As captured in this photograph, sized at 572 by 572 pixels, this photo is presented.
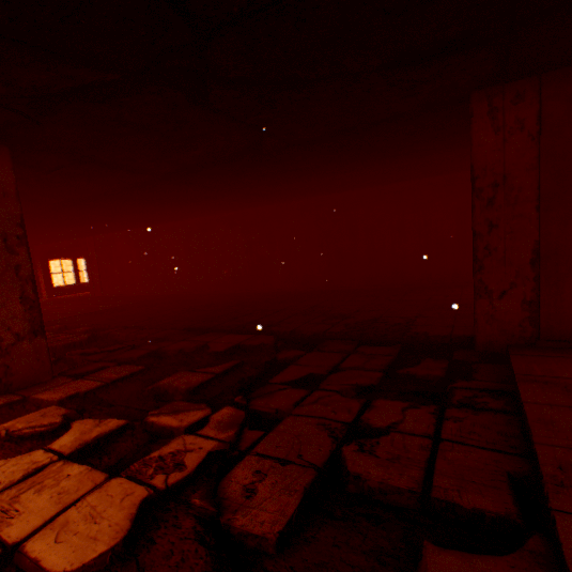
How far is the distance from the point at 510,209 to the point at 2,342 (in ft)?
18.4

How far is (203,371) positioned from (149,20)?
3.13m

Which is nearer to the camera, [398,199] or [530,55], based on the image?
[530,55]

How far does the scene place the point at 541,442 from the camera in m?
1.94

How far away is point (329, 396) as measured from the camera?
300 cm

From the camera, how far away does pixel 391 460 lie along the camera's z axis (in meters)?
2.02

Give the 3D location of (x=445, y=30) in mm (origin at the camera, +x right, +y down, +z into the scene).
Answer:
(1110, -1775, 2443)

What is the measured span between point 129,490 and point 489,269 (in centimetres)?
380

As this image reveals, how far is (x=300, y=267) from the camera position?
10.4 m

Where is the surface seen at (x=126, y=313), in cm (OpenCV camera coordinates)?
(-417, 74, 895)

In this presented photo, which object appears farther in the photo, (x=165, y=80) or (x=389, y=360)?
(x=389, y=360)

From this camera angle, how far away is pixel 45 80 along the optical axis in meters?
2.46

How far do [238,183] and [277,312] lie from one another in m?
2.71

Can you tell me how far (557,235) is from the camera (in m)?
3.39

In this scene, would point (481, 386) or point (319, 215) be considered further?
point (319, 215)

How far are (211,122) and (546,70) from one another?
3.29 metres

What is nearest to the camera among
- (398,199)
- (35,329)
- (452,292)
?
(35,329)

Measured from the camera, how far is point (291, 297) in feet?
29.6

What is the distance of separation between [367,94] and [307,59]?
0.88 meters

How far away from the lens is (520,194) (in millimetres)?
3489

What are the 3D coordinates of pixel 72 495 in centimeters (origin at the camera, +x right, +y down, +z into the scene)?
(-121, 119, 190)

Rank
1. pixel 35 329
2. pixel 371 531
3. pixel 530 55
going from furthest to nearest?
pixel 35 329 > pixel 530 55 > pixel 371 531

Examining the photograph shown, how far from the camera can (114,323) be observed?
24.9 ft
